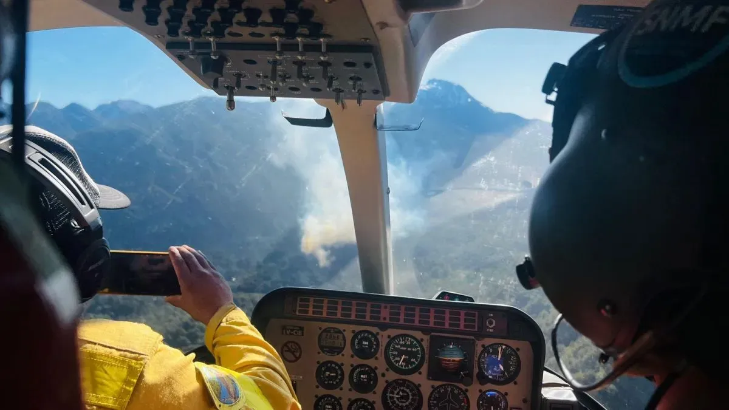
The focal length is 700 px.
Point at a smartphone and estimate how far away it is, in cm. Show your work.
Pixel: (141, 274)
Opposite edges: (109, 273), (176, 276)
Size in the image = sqrt((176 - 109)^2 + (276 - 273)^2) = 67 px
Real size: about 10.9 cm
Distance from the camera = focal length * real size / size in the image = 700 * 10.9 / 67 = 113.9 cm
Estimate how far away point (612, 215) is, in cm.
61.7
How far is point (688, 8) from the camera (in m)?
0.62
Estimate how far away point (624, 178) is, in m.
0.61
